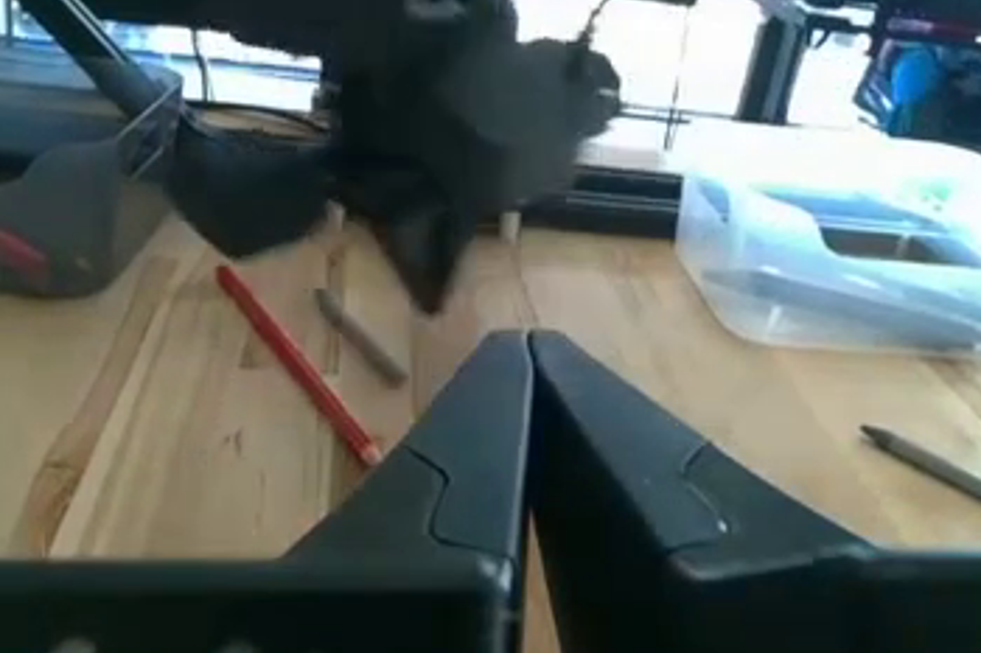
In the camera picture, the jaws need to travel toward the dark pencil at pixel (889, 444) by going down.
To be level with the dark pencil at pixel (889, 444), the gripper must still advance 24.6 centimeters.
With respect to the gripper tips, the lateral displacement of the dark pencil at pixel (889, 444) is 18.6 centimeters to the right.
